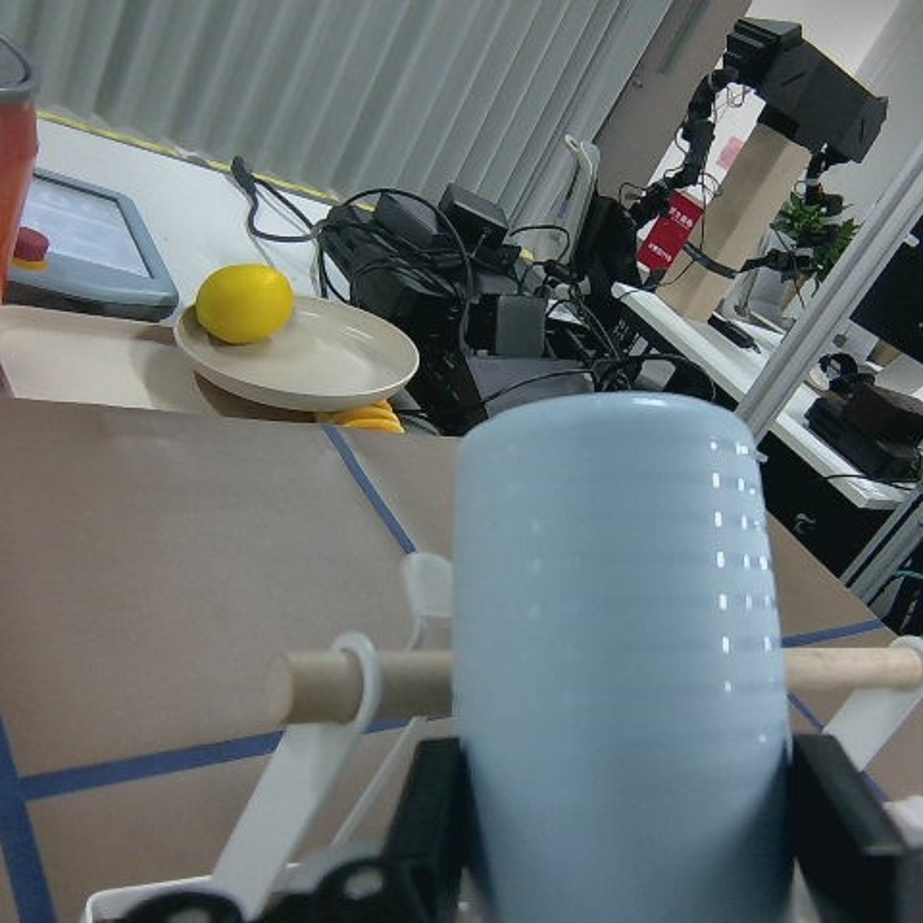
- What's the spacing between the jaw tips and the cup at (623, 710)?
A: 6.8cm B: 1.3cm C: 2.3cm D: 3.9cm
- D: 3.9cm
